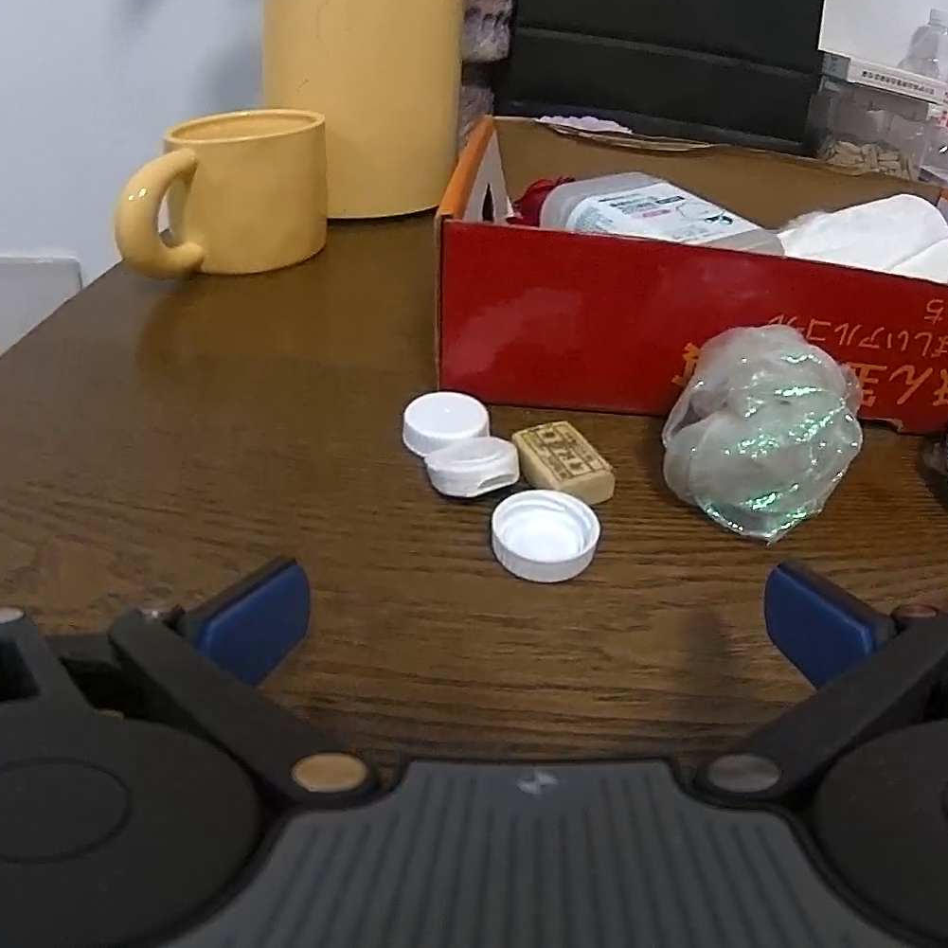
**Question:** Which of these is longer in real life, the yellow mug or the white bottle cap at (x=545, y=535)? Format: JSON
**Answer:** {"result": "yellow mug"}

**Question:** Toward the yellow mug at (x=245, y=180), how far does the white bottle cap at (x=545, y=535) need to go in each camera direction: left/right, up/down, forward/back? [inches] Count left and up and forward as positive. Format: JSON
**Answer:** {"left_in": 6.0, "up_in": 5.9, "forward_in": 5.3}

